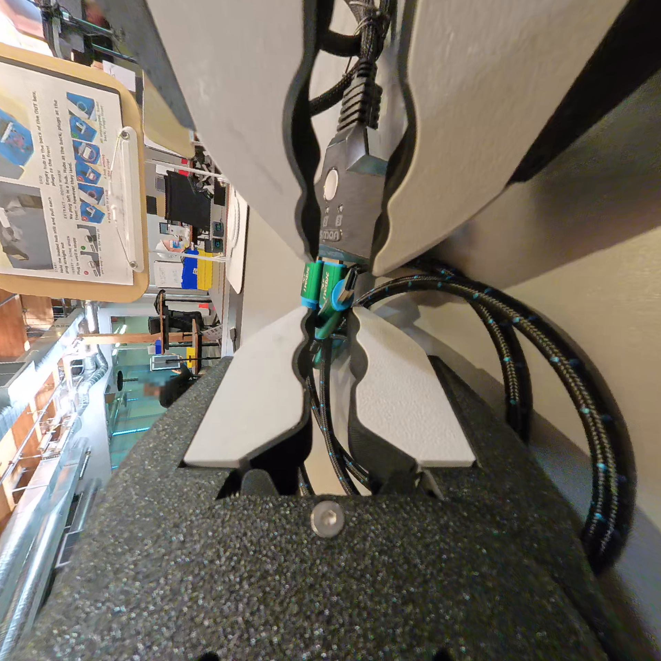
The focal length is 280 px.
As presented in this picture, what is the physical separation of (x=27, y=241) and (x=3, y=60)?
23.0 centimetres

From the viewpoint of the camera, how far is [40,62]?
37.0 cm

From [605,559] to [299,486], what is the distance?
150mm

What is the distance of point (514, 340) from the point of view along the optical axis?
0.10 m

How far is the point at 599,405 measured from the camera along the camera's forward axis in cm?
7.4

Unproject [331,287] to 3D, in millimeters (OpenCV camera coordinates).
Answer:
(0, -20, 130)

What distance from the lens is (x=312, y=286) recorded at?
5.19 inches

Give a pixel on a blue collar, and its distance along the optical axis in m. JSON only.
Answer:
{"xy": [337, 295], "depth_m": 0.119}

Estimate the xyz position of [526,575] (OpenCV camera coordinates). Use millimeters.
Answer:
(30, 38, 43)

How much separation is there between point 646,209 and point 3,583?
20.571 ft

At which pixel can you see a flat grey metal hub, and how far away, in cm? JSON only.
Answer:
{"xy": [345, 211], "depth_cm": 12.7}

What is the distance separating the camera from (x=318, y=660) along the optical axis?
0.119 feet

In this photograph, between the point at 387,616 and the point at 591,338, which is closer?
the point at 387,616

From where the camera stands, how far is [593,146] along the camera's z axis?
78 millimetres

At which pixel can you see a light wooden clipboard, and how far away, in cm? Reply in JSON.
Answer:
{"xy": [140, 200], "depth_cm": 45.7}

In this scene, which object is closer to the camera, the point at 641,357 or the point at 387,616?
the point at 387,616

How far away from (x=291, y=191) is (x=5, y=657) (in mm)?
6482

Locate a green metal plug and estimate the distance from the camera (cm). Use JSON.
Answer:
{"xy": [327, 327], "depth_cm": 13.2}

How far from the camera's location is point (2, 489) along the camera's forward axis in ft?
13.15

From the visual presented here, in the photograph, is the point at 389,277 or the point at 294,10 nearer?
the point at 294,10

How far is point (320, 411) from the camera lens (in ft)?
0.59
